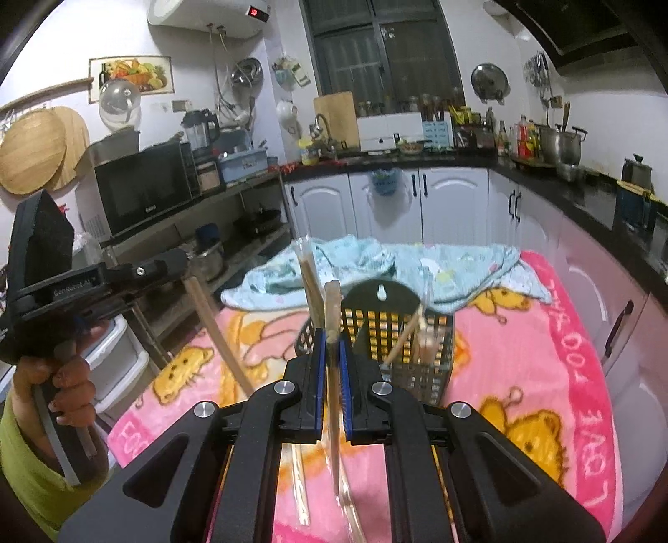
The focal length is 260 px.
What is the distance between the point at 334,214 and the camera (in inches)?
62.23

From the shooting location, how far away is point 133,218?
68.0 cm

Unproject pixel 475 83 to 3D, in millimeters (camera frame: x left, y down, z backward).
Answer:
(-1036, -1369, -1238)

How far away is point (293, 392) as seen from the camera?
7.5 cm

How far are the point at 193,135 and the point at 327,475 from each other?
1.328 meters

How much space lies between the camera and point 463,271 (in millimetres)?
505

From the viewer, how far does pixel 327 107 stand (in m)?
1.688

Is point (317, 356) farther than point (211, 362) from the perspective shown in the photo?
No

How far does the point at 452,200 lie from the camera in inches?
51.18

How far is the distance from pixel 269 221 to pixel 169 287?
72.4 cm

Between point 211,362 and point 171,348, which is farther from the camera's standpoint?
point 171,348

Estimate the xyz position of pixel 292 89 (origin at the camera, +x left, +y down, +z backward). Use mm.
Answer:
(322, -1518, -1690)

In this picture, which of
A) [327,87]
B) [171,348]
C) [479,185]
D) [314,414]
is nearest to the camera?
[314,414]

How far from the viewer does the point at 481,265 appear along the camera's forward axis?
51.1 centimetres

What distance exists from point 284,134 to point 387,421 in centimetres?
200.5

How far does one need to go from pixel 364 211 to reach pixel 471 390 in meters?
1.334

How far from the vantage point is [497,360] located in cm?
31.9
